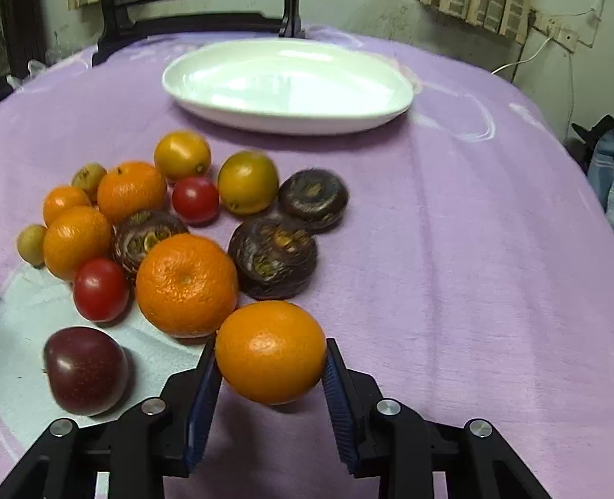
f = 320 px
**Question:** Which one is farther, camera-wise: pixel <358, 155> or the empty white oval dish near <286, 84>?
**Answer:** The empty white oval dish near <286, 84>.

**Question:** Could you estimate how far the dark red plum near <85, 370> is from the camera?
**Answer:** Approximately 9.1 cm.

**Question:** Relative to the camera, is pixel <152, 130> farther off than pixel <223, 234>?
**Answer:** Yes.

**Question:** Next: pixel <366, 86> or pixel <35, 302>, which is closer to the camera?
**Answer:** Pixel <35, 302>.

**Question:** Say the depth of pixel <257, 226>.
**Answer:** Approximately 15.3 cm.

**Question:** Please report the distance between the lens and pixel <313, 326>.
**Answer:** Approximately 10.4 cm.

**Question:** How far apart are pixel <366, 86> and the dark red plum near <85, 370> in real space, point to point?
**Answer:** Approximately 36.5 cm.

